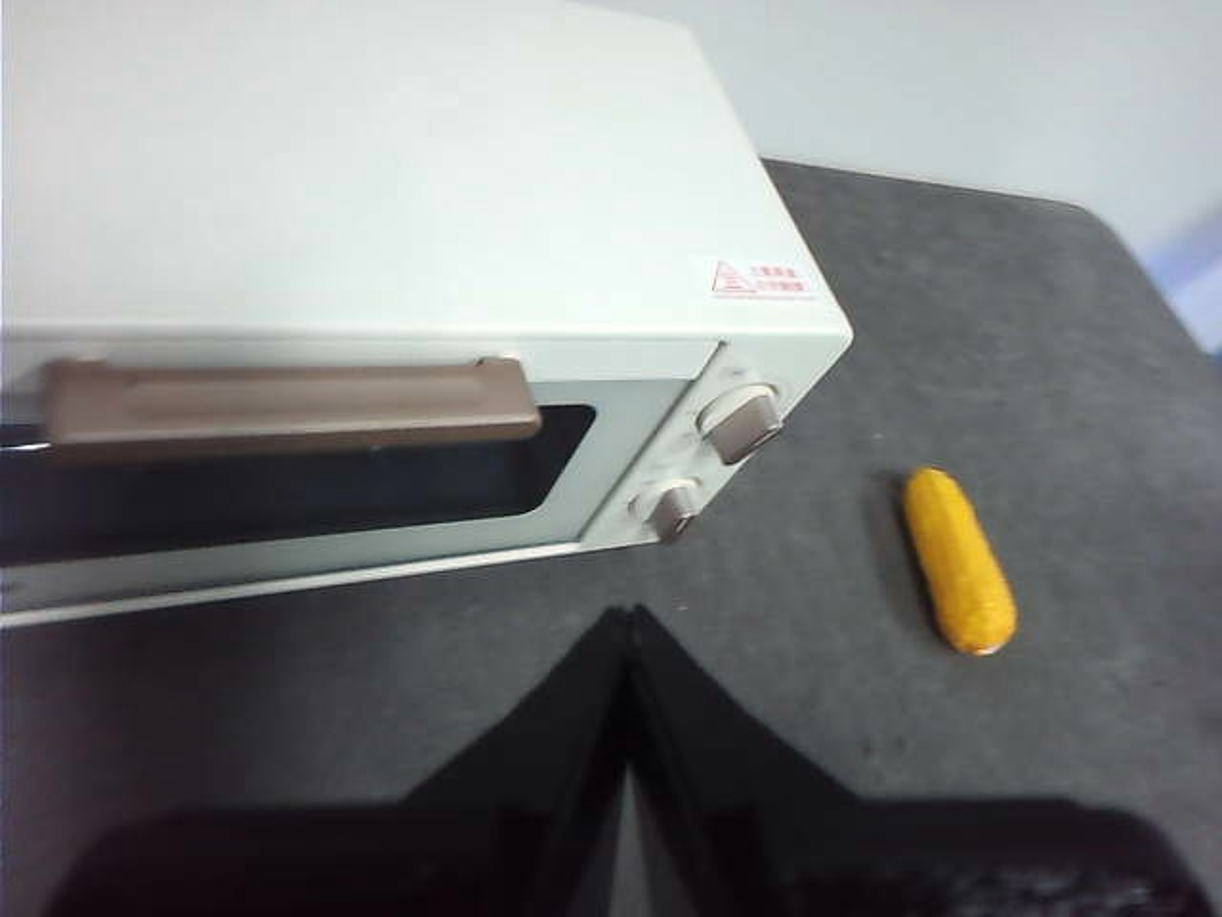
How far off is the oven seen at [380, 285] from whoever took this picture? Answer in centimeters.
About 27.4 cm.
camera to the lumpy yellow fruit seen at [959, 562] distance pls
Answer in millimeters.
Around 549 mm.
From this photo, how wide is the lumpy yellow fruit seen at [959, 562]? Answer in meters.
Approximately 0.047 m.
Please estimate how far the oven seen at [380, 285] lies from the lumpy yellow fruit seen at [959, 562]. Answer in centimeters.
Somewhere around 41.6 cm.
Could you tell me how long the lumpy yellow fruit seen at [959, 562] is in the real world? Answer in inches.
around 5.3 in
